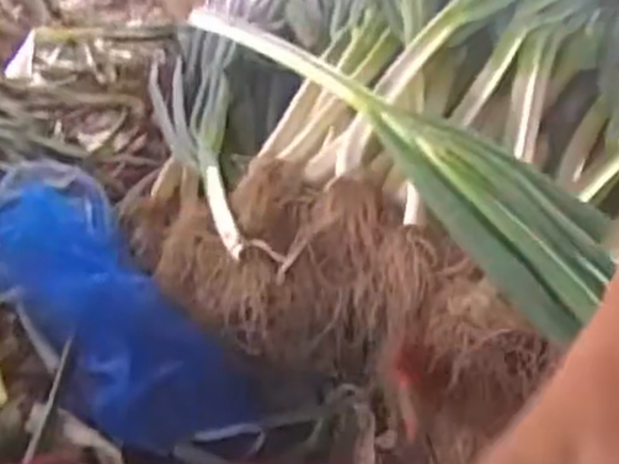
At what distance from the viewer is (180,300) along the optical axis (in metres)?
1.010

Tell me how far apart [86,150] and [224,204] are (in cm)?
39.6

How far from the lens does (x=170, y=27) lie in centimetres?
151.8

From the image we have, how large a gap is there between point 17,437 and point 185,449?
18.0 cm

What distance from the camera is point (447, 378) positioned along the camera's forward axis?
2.998 feet

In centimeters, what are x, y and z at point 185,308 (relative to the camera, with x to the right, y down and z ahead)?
(-14.2, 8.7, 100.7)

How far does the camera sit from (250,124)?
1413 mm

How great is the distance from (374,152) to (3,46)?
79.1 cm

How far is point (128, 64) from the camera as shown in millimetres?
1494

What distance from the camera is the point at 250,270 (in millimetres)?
930

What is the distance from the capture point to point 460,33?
40.94 inches

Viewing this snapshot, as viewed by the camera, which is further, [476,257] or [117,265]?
[117,265]

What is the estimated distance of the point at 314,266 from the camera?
93.6 cm

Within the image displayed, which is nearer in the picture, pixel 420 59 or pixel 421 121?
pixel 421 121

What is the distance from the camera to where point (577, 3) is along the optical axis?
3.437 feet

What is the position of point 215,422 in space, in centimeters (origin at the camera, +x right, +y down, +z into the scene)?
(-10.1, 20.6, 95.4)

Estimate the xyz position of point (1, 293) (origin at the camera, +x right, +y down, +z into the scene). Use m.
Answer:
(-0.376, 0.075, 1.078)

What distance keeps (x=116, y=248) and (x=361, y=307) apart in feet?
1.139

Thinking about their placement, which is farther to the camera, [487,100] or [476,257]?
[487,100]

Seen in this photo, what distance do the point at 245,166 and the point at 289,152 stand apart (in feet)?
0.201

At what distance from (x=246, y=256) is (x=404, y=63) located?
302 mm
